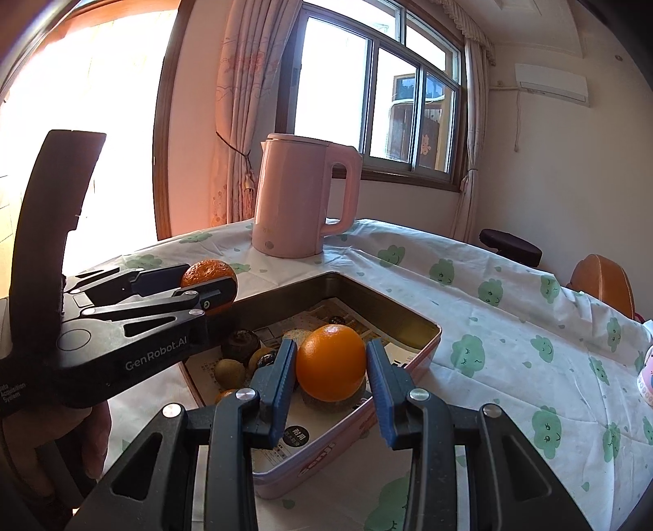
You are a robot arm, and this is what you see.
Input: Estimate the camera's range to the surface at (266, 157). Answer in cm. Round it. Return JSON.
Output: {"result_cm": 39}
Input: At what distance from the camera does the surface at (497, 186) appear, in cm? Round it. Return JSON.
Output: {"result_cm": 190}
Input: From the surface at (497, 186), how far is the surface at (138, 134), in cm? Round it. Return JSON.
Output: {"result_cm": 273}
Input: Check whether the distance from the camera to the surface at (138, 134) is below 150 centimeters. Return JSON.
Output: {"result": true}
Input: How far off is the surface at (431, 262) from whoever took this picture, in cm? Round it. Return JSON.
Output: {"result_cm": 41}
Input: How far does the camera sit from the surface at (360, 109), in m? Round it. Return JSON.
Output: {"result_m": 1.27}
